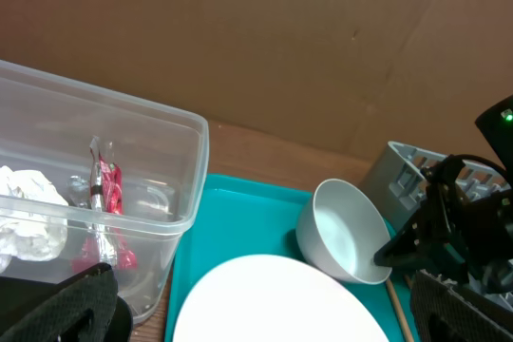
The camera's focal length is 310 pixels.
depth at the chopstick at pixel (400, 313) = 32.7 centimetres
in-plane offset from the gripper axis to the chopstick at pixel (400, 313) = 14.5 centimetres to the right, then 20.8 centimetres down
